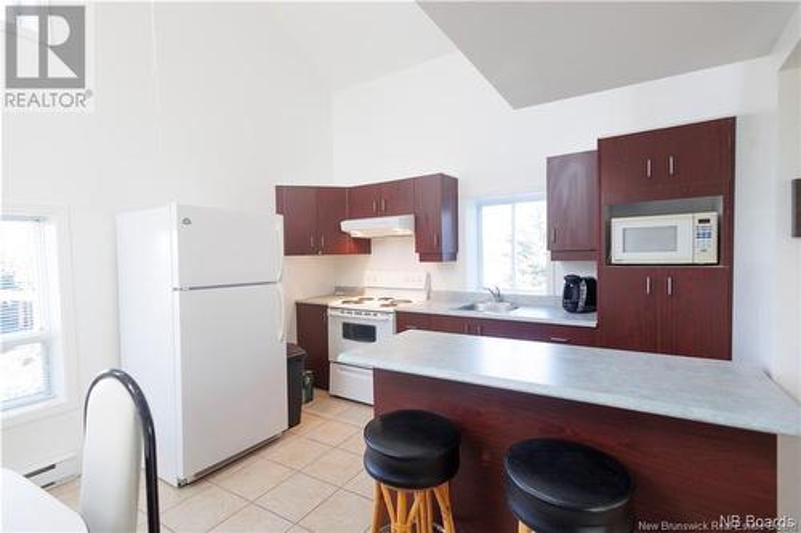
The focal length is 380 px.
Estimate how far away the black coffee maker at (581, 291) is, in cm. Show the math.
Endpoints: (579, 275), (579, 313)
True size ~ 29.2 cm
Apparent size = 313 - 275 = 38 px
Distance = focal length * true size / apparent size = 380 * 29.2 / 38 = 292.0 cm
